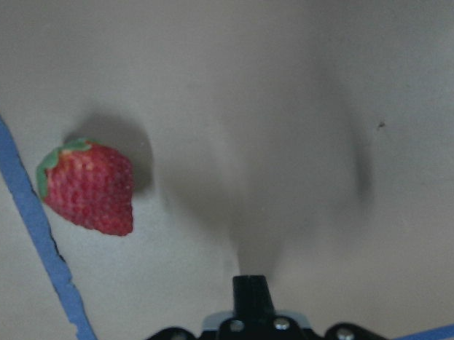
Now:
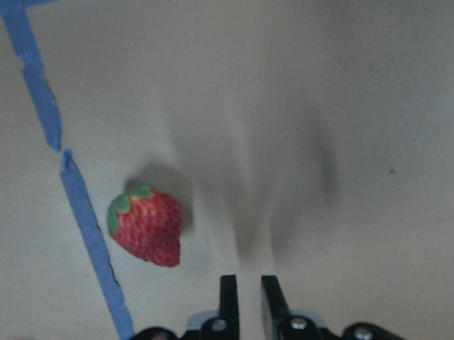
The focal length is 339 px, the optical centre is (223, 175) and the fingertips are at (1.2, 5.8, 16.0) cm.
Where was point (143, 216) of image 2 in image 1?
[76, 171]
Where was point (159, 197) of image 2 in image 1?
[99, 150]
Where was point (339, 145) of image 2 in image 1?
[322, 93]
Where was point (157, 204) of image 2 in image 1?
[95, 158]
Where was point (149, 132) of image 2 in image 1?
[89, 75]
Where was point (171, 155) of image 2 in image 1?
[120, 104]
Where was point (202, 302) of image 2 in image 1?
[166, 279]
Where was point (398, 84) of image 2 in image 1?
[392, 19]
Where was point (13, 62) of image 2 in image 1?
out of view
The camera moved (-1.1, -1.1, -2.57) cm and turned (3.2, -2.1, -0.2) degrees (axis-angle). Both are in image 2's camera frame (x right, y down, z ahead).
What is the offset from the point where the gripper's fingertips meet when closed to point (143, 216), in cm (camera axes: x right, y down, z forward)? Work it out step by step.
Same point in image 1: (76, 171)
Lens distortion: small
Corrected for the turn = (76, 171) rotated by (-3.2, 2.1, 0.2) degrees = (90, 189)
Shift in x = 90 - 143 = -53 px
Pixels from centre = 90 - 223 = -133 px
Depth = (focal length * move right - pixels from centre * move ahead) / shift = (339 * (-1.1) - (-133) * (-2.57)) / (-53) = (-372.9 - 341.81) / (-53) = -714.71 / (-53) = 13.5 cm
Right of the camera = (x - centre x) * depth / focal length = (143 - 223) * 13.5 / 339 = -3.2 cm
Down from the camera = (y - centre y) * depth / focal length = (216 - 175) * 13.5 / 339 = 1.6 cm
From the fingertips = (right, down, depth) - fingertips = (-3.2, 1.6, 13.5) - (1.2, 5.8, 16.0) = (-4.4, -4.2, -2.5) cm
Would closing now pinch that exact spot? no
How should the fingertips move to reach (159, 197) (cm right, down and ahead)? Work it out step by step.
Same point in image 1: (99, 150)
Lens distortion: small
Corrected for the turn = (99, 150) rotated by (-3.2, 2.1, 0.2) degrees = (113, 169)
Shift in x = 113 - 159 = -46 px
Pixels from centre = 113 - 223 = -110 px
Depth = (focal length * move right - pixels from centre * move ahead) / shift = (339 * (-1.1) - (-110) * (-2.57)) / (-46) = (-372.9 - 282.7) / (-46) = -655.6 / (-46) = 14.3 cm
Right of the camera = (x - centre x) * depth / focal length = (159 - 223) * 14.3 / 339 = -2.7 cm
Down from the camera = (y - centre y) * depth / focal length = (197 - 175) * 14.3 / 339 = 0.9 cm
From the fingertips = (right, down, depth) - fingertips = (-2.7, 0.9, 14.3) - (1.2, 5.8, 16.0) = (-3.9, -4.9, -1.7) cm
Would closing now pinch that exact spot? no
